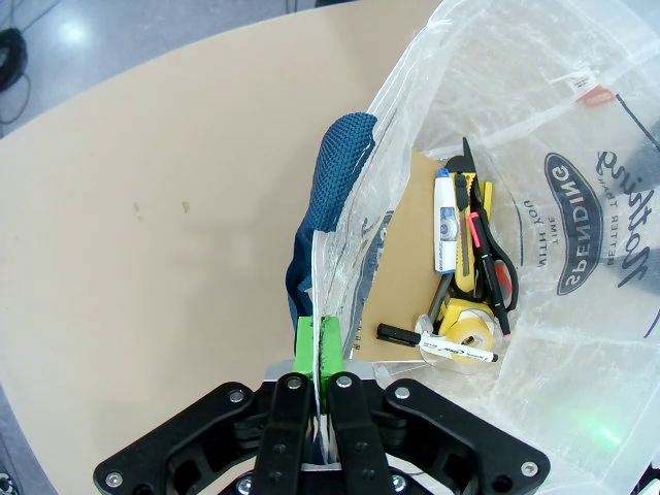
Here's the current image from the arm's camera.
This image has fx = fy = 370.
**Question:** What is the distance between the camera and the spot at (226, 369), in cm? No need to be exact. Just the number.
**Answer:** 39

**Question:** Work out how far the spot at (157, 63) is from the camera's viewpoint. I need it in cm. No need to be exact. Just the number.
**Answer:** 37

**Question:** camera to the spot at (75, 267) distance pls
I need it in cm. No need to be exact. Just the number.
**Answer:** 37

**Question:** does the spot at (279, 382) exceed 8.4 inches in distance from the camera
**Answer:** No.

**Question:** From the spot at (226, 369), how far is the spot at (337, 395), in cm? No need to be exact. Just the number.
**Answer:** 32

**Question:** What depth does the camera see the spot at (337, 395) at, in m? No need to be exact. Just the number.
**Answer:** 0.10

